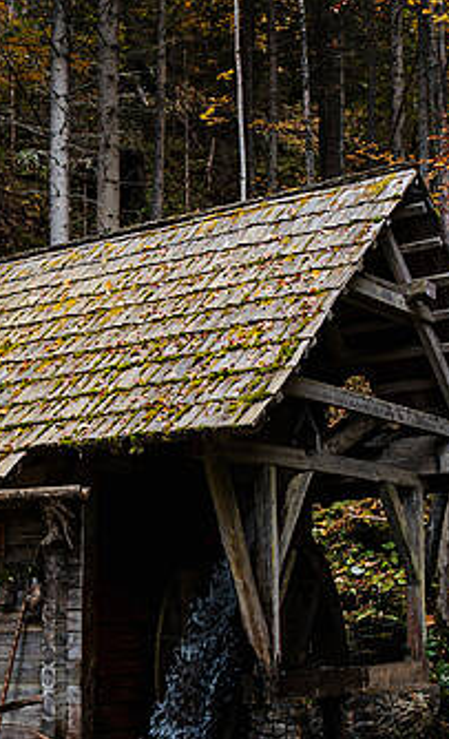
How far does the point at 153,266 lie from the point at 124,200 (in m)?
15.5

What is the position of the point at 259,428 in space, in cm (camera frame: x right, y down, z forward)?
(27, 46, 892)

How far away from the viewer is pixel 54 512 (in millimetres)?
10474

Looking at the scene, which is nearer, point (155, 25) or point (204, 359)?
point (204, 359)

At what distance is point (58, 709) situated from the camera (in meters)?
10.3

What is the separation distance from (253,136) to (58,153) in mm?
8631

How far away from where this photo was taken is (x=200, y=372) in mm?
9327

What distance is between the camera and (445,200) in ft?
66.1

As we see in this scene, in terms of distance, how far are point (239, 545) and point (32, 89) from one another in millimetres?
21555

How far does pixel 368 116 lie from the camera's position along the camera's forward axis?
2918 cm

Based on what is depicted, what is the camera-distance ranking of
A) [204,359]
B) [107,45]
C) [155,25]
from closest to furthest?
1. [204,359]
2. [107,45]
3. [155,25]

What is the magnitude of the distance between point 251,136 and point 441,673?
47.1 ft

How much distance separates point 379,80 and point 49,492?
2353cm

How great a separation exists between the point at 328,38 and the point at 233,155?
4.53m

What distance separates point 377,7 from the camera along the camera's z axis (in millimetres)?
25248

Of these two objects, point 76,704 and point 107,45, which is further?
point 107,45

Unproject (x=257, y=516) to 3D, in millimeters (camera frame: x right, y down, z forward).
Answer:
(282, 1255, 9796)

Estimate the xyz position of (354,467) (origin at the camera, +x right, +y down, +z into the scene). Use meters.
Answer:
(1.25, 0.95, 11.10)

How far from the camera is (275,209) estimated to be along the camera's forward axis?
11550 millimetres

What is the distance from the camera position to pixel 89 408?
32.2 feet

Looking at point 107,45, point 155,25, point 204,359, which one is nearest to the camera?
point 204,359

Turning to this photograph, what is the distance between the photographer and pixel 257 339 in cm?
929

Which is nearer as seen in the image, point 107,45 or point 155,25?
point 107,45
